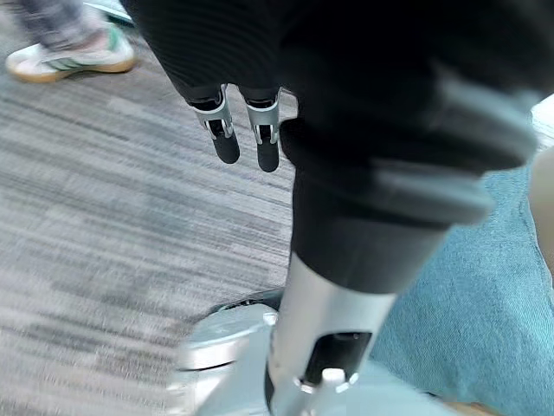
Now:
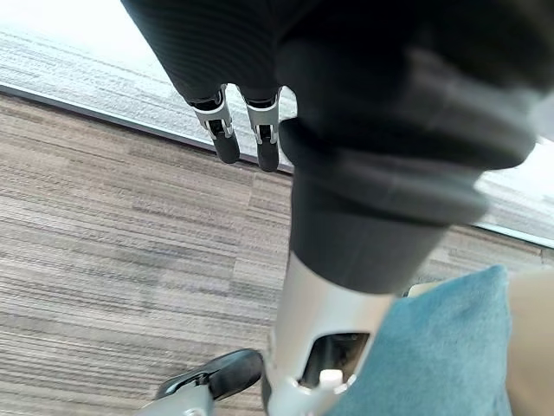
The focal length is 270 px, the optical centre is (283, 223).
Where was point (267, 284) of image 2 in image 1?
hidden
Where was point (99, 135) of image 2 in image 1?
hidden
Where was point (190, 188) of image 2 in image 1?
hidden
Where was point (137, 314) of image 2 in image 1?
[223, 193]
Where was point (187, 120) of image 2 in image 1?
hidden
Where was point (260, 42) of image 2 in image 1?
on the gripper
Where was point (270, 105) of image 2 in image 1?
on the gripper
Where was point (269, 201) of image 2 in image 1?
hidden
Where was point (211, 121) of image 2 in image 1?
on the gripper
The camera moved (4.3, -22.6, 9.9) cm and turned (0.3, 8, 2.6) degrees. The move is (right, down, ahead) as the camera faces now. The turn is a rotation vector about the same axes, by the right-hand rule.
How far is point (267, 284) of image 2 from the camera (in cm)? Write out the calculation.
In image 1: hidden, so can't triangulate
Depth: about 58.7 cm
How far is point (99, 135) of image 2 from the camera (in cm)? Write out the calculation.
In image 1: hidden, so can't triangulate
Depth: about 57.6 cm
